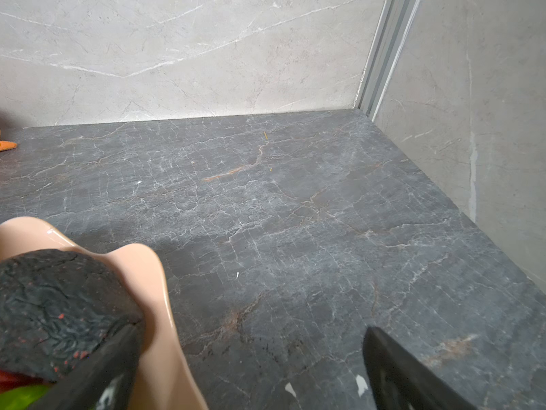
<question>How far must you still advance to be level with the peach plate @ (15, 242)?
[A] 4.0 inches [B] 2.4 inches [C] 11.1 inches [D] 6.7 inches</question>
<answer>B</answer>
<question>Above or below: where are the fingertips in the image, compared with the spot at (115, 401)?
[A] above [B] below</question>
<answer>A</answer>
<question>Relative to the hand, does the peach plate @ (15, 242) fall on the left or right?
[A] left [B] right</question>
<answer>A</answer>
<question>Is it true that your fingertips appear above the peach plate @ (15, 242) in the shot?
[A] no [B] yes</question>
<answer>A</answer>
